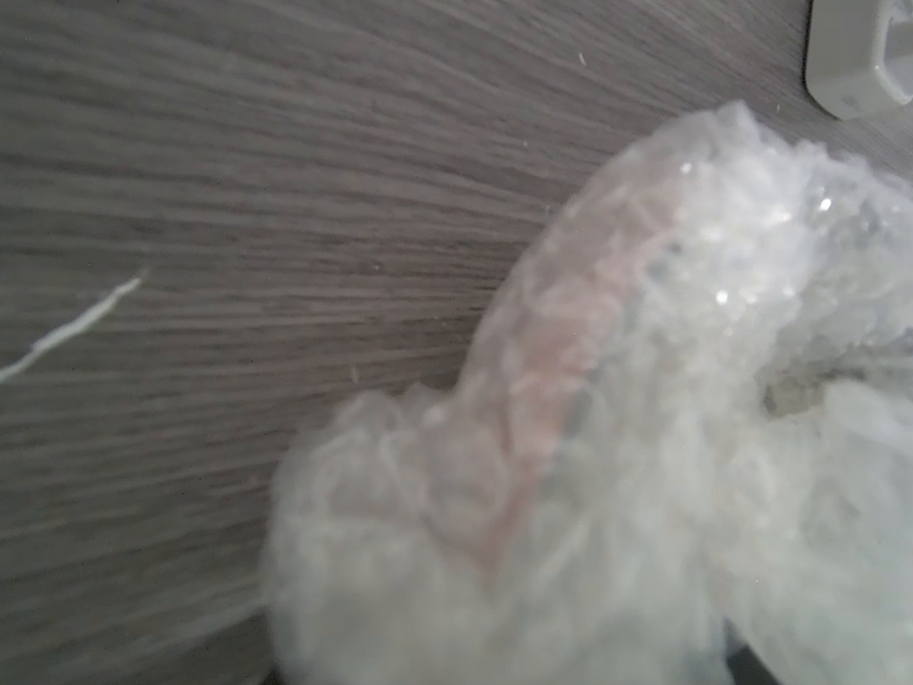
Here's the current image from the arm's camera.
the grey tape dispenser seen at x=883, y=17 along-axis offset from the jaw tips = 12.3cm
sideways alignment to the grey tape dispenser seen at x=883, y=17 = Right 13.3cm
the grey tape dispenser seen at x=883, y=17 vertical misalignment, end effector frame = Up 10.5cm
